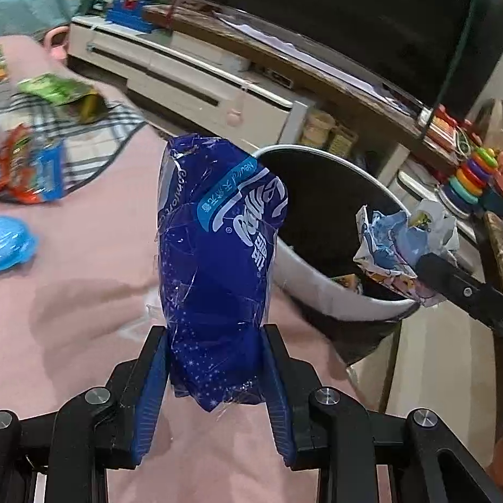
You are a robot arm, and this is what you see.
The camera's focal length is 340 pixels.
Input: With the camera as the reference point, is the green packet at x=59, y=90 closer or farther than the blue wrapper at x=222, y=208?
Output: farther
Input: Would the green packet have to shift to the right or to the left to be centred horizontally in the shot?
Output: right
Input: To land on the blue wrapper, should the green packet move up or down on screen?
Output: down
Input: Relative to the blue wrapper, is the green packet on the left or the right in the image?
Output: left
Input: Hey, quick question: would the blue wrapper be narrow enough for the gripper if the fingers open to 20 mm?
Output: no
